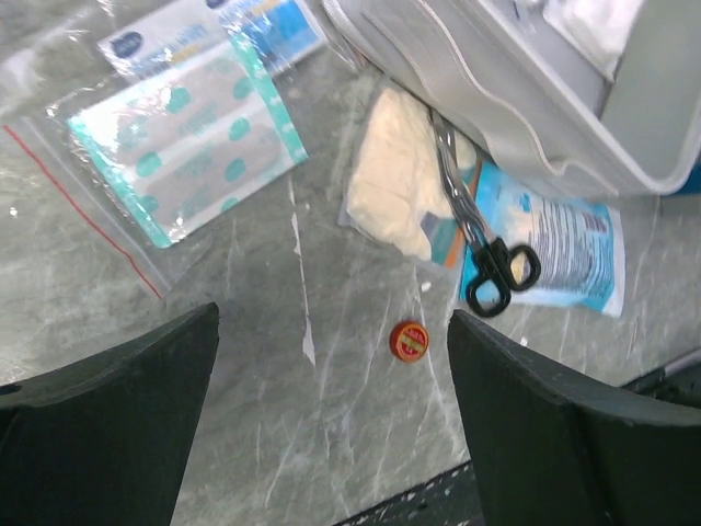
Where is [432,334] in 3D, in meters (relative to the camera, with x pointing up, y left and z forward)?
(-0.046, -0.056, 0.287)

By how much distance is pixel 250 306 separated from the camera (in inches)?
8.99

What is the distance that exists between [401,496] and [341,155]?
22.4 cm

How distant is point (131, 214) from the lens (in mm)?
192

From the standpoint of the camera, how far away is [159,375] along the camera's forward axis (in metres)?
0.104

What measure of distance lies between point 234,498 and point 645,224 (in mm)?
414

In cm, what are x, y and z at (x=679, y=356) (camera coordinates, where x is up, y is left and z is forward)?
(-9.5, -34.5, 44.2)

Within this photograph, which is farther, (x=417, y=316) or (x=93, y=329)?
(x=417, y=316)

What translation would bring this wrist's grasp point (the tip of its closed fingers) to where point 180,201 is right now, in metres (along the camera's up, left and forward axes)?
(0.048, 0.073, 0.050)

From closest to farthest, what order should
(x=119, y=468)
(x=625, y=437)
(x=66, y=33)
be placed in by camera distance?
(x=625, y=437), (x=119, y=468), (x=66, y=33)

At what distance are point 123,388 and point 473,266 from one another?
0.249 m

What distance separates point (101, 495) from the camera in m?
0.081

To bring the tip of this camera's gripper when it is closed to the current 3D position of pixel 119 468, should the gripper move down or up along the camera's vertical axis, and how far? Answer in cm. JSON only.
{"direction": "down", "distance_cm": 2.4}

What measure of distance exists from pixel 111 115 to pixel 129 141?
12mm

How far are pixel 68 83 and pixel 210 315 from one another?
0.422ft

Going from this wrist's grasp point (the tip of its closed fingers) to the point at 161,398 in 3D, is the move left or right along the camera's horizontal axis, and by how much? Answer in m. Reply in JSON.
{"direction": "left", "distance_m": 0.041}

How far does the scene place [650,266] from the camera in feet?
1.332

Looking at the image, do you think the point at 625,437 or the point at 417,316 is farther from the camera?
the point at 417,316

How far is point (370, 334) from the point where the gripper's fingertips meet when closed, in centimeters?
11.9

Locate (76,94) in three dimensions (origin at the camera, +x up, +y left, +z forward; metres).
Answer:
(0.075, 0.120, 0.186)

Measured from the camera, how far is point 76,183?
0.188 metres

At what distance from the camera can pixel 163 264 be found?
0.676ft

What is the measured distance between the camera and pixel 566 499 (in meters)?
0.069

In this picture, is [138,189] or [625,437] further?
[138,189]

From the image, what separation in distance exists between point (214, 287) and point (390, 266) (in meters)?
0.107

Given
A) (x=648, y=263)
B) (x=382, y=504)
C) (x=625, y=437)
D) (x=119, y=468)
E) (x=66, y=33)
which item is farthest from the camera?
(x=648, y=263)

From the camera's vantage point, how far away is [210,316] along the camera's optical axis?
14.4 cm
